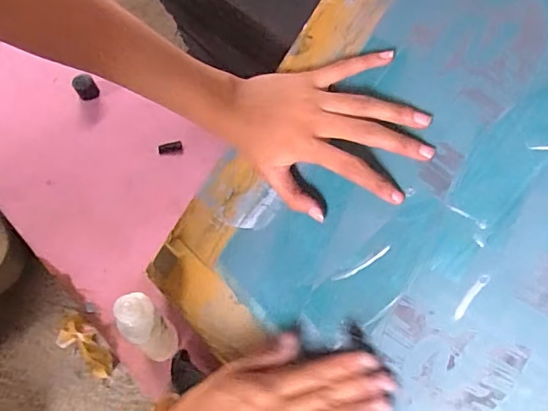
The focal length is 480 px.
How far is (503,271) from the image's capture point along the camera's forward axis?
1.003ft

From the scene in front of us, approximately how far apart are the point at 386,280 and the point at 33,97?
0.504m

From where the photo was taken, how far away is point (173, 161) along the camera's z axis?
55.5 centimetres

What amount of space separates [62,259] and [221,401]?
0.251 meters

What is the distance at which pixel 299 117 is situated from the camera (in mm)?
354

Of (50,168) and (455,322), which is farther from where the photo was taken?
(50,168)

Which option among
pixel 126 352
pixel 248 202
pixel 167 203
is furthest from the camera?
pixel 167 203

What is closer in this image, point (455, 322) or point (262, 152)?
point (455, 322)

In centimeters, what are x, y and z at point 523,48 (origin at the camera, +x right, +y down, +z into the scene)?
(16.1, -10.1, 29.9)

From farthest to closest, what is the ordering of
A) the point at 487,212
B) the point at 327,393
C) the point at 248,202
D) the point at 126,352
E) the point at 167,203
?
1. the point at 167,203
2. the point at 126,352
3. the point at 248,202
4. the point at 327,393
5. the point at 487,212

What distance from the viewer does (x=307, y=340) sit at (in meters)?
0.375

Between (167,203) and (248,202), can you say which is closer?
(248,202)

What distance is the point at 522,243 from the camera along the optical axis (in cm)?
30.0

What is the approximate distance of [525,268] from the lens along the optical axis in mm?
299

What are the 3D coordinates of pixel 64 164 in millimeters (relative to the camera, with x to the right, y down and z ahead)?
(-239, -47, 573)

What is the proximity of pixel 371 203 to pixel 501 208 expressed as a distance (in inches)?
3.50

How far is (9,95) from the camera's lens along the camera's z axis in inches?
24.87

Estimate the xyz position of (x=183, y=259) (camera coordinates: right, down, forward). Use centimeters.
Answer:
(-7.9, 4.8, 43.9)

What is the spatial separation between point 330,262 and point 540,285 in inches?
5.69

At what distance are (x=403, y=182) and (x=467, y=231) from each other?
0.180ft

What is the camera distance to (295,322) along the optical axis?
1.251 feet

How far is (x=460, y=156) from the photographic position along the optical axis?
0.321 meters

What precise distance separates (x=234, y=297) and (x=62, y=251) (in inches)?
8.24
